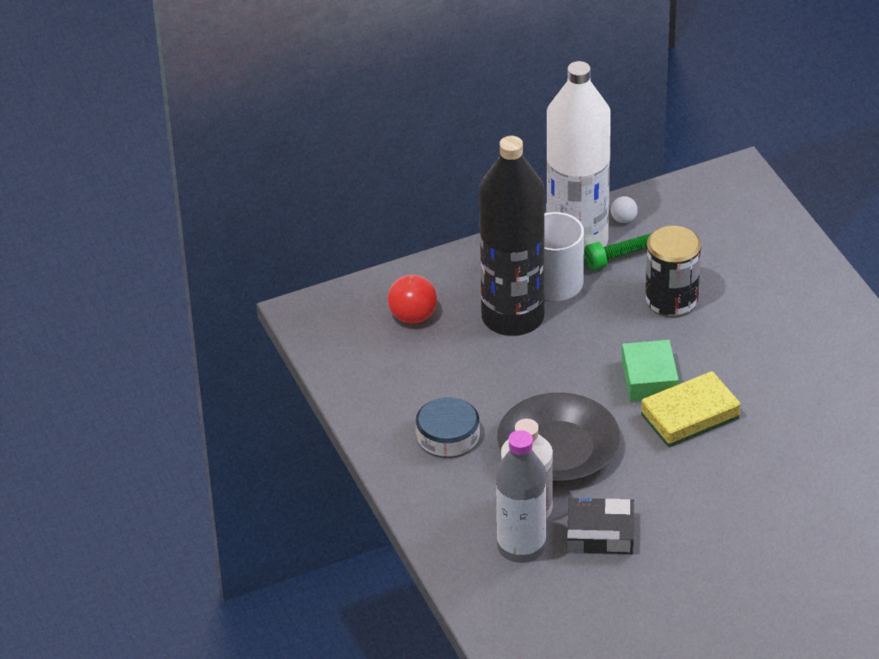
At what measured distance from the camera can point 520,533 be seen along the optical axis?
380.6 centimetres

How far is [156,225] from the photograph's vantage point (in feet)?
18.850

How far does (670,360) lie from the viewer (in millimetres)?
4057

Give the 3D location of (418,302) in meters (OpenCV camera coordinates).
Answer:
(-0.029, -0.037, 4.129)

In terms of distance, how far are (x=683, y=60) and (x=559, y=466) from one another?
2.258 metres

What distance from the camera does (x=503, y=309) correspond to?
4.117 m

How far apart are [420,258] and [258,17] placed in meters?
0.414

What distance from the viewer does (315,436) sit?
4882 millimetres

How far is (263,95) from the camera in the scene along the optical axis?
4.369 metres

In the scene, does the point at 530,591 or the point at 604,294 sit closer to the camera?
the point at 530,591

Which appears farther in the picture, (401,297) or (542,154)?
(542,154)

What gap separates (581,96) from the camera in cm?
408.6

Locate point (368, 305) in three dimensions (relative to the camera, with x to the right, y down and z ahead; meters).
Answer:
(-0.099, -0.033, 4.200)

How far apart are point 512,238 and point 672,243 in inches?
9.48

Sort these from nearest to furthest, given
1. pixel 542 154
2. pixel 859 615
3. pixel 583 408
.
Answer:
pixel 859 615
pixel 583 408
pixel 542 154

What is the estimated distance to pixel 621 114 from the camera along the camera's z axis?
15.428ft

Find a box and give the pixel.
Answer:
[648,368]

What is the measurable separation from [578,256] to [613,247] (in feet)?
0.307
